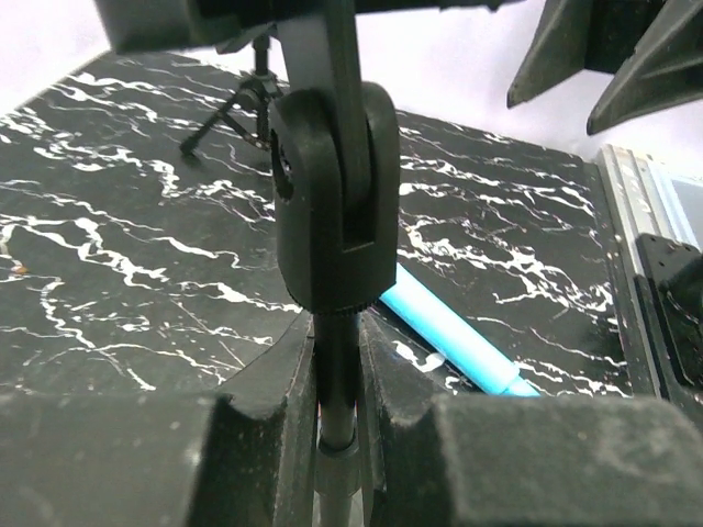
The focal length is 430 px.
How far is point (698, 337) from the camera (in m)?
0.41
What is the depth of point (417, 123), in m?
0.60
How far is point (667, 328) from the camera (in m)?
0.41
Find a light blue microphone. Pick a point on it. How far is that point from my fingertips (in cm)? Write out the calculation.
Where the fingertips would meet: pixel (337, 319), depth: about 14.9 cm
Light blue microphone: pixel (411, 301), depth: about 35.8 cm
Ahead = object depth - fingertip depth = 35.8 - 14.9 = 20.9 cm
Right of the fingertips: about 5.8 cm
Down from the fingertips: about 1.0 cm
Total distance = sqrt(ahead^2 + right^2 + down^2) = sqrt(20.9^2 + 5.8^2 + 1.0^2) = 21.7 cm
